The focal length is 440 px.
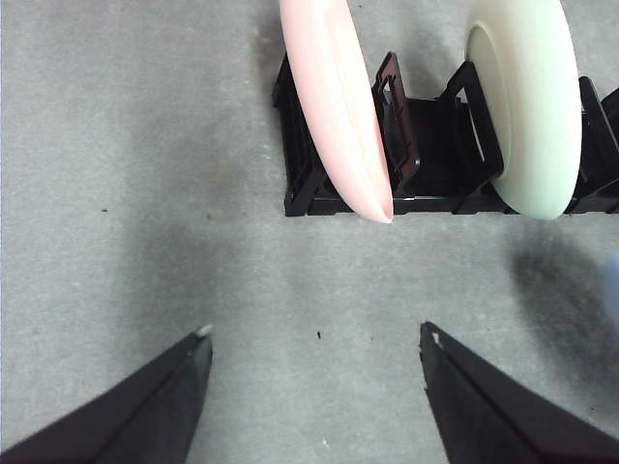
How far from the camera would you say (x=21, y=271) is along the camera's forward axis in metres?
0.289

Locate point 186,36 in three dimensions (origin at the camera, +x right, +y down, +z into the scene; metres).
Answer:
(-0.117, -0.176, 0.395)

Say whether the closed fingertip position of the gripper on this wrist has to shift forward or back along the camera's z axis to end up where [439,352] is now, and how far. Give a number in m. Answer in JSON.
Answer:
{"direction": "back", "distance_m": 0.020}

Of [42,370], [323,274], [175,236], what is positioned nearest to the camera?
[42,370]

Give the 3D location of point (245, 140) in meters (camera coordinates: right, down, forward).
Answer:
(-0.061, -0.078, 0.373)

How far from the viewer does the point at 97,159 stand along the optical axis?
0.330 m

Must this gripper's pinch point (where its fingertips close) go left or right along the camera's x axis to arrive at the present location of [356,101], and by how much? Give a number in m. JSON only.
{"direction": "right", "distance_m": 0.025}

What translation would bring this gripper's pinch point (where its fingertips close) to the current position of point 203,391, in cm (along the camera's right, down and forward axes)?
(-3.0, 1.2, -0.9)

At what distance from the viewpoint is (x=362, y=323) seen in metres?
0.343

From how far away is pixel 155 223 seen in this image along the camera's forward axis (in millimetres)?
325

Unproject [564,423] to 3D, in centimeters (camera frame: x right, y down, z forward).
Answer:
(4.2, 3.2, 7.4)

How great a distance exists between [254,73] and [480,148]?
0.697 ft

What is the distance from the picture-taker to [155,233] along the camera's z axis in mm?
322

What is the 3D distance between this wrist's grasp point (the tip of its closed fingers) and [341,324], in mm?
220

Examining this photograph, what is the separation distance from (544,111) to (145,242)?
280 mm

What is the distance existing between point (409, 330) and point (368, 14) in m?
0.336

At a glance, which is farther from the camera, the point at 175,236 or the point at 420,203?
the point at 420,203

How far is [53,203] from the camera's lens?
12.19 inches

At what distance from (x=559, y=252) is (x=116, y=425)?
439mm

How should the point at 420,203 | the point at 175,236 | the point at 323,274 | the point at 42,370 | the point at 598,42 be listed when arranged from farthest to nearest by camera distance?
the point at 598,42 → the point at 420,203 → the point at 323,274 → the point at 175,236 → the point at 42,370

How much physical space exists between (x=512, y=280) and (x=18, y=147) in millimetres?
411

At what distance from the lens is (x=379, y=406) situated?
323mm

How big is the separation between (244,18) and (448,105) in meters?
0.211

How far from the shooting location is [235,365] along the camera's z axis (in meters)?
0.305

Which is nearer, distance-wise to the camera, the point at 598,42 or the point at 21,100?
the point at 21,100

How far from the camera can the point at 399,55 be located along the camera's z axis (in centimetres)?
46.5

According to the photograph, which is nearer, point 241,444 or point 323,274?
point 241,444
